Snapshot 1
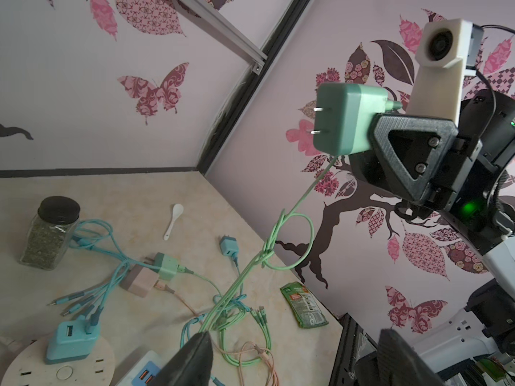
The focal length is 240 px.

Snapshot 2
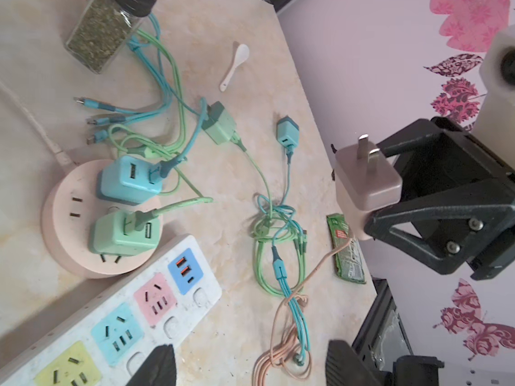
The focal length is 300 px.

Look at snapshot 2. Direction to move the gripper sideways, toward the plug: right.
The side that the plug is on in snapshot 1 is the left.
